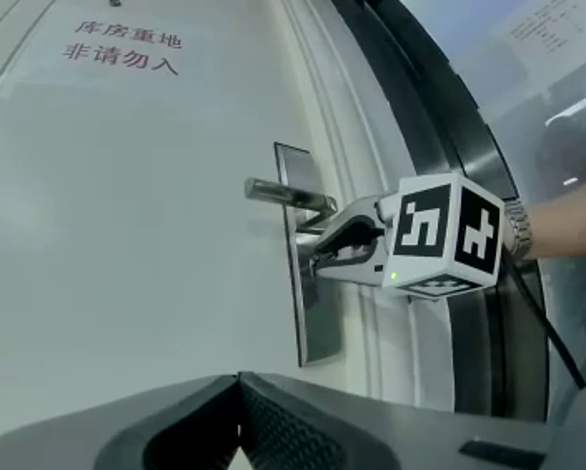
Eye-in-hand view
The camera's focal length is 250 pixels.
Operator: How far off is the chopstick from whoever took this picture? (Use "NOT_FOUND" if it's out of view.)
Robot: NOT_FOUND
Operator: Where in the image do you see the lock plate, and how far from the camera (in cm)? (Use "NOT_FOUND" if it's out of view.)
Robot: x=313, y=305, 33.4 centimeters
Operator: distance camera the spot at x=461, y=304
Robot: 48.9 centimeters.
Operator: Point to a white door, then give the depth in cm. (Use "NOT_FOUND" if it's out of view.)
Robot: x=84, y=244, 20.1 centimeters
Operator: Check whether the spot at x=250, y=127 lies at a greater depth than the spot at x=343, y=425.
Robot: Yes.
